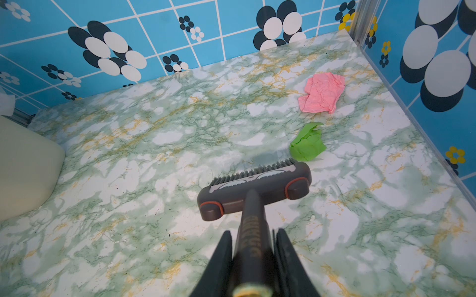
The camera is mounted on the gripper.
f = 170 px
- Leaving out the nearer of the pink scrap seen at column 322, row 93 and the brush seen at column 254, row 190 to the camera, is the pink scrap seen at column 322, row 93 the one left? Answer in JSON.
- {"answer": "yes"}
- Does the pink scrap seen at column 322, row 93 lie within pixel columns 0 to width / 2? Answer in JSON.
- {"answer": "no"}
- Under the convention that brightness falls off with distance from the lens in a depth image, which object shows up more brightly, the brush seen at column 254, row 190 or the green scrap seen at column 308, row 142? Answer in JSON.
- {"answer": "the brush"}
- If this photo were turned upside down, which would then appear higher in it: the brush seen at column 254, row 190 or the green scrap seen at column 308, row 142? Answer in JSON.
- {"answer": "the brush"}
